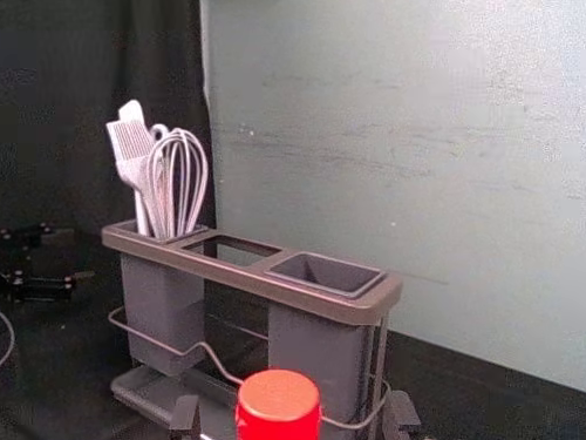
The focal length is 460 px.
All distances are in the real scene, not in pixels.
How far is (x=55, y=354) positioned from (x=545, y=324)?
27.79 inches

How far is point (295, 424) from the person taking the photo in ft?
0.486

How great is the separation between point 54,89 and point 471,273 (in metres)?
0.796

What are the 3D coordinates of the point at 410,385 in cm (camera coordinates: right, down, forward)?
(11.7, 16.5, 46.1)

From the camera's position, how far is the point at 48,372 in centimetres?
43.3

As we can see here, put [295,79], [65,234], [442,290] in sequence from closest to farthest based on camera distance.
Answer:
[65,234] → [442,290] → [295,79]

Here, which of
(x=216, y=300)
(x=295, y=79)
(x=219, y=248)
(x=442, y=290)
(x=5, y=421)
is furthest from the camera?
(x=219, y=248)

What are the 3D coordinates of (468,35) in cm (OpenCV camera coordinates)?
(25.9, -27.3, 71.2)

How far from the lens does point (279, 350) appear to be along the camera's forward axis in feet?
0.984

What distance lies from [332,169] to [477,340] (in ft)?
1.305

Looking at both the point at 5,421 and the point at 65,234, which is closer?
the point at 5,421

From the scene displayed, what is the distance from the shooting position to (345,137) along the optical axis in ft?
2.811

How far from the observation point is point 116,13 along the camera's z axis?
84.8cm

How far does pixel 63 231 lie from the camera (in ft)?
1.552

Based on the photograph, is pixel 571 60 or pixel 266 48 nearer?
pixel 571 60

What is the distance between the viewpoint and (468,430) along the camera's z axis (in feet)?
1.315

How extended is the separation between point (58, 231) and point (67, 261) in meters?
0.274

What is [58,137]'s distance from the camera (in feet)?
2.734

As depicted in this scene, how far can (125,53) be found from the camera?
0.878 meters

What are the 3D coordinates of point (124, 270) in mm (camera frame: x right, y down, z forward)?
(-139, 42, 372)

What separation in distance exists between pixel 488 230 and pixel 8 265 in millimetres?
675

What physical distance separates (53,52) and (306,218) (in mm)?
556

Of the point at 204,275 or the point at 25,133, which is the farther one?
the point at 25,133
